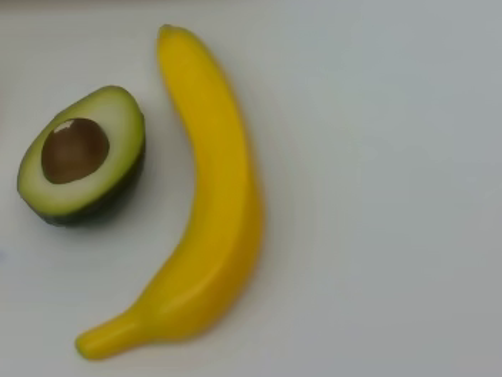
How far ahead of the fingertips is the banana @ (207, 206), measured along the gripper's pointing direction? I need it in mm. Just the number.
252

